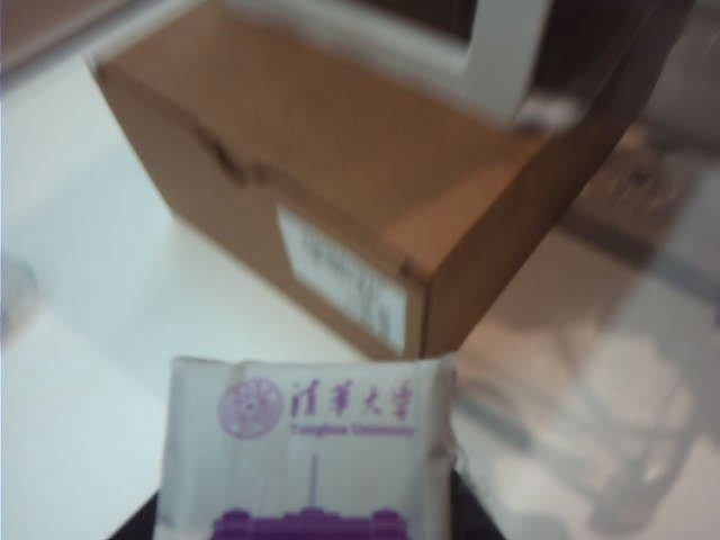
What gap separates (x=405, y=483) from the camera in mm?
73

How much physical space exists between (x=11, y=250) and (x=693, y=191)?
1.204ft

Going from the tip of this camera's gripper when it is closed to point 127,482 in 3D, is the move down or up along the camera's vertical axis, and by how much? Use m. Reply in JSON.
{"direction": "down", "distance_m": 0.049}

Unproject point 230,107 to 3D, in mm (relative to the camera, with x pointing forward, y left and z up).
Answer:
(183, 50, 59)

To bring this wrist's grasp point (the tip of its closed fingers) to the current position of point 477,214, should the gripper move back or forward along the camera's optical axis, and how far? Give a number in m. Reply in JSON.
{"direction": "forward", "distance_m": 0.062}

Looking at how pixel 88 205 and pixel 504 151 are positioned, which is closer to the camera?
pixel 504 151

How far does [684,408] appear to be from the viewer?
21.5cm

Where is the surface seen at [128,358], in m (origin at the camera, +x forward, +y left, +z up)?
(0.240, 0.112, -0.041)

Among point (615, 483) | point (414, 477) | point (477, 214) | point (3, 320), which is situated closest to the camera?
point (414, 477)

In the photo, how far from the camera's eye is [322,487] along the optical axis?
73 millimetres

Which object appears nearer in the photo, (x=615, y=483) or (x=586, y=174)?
(x=615, y=483)

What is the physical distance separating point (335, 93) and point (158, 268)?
0.461 ft

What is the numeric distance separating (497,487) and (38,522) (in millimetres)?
184

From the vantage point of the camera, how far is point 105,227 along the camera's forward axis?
0.918 ft

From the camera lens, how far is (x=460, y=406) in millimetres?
220

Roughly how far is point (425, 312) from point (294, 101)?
0.291 ft

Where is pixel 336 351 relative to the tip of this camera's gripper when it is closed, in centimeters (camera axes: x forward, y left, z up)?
(14.1, 0.6, 0.1)

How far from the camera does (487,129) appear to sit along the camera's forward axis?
6.85 inches

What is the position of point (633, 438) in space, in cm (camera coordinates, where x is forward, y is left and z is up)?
(21.0, -10.8, -6.8)

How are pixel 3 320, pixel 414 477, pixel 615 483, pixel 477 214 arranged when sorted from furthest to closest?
1. pixel 3 320
2. pixel 615 483
3. pixel 477 214
4. pixel 414 477

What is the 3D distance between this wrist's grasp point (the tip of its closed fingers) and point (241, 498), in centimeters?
2.5

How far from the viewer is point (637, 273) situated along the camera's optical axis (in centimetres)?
25.1

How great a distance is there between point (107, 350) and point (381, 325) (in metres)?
0.14

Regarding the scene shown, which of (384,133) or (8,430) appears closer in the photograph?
(384,133)

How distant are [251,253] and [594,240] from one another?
0.17 m

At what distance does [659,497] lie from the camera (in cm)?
19.8

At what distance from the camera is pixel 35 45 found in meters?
0.37
